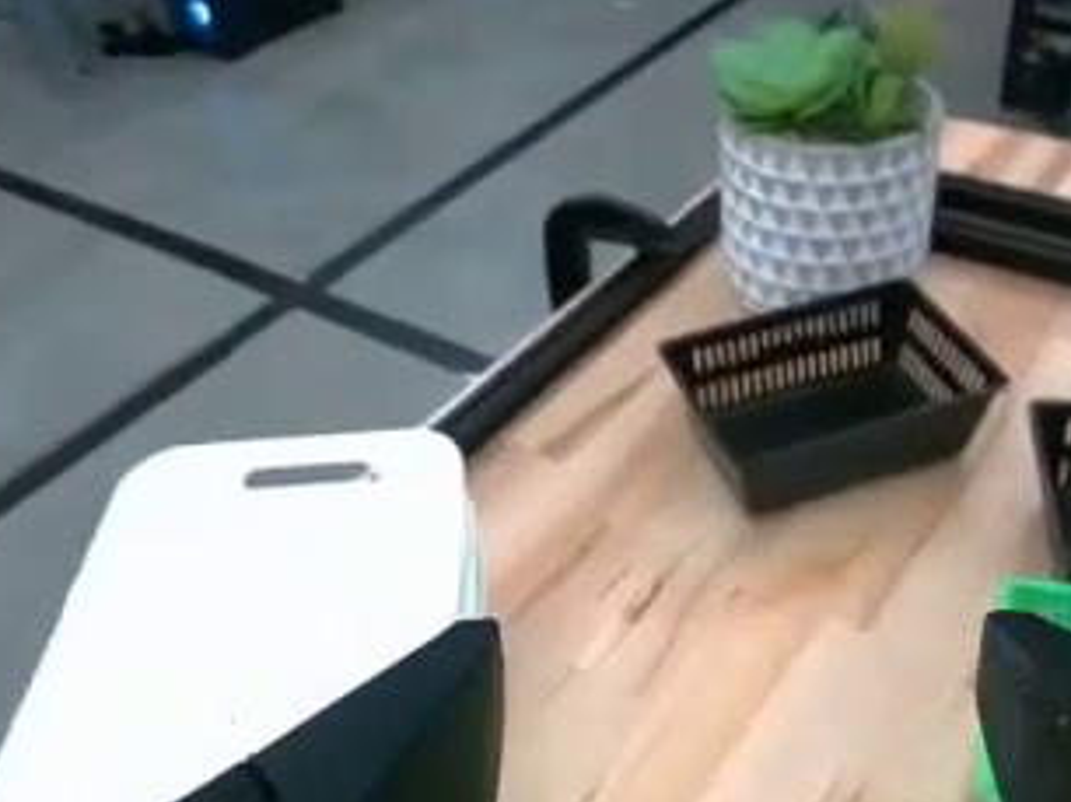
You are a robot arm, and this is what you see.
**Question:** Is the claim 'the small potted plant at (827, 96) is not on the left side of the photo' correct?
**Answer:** yes

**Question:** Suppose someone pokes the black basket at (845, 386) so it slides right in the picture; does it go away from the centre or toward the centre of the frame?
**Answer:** away from the centre

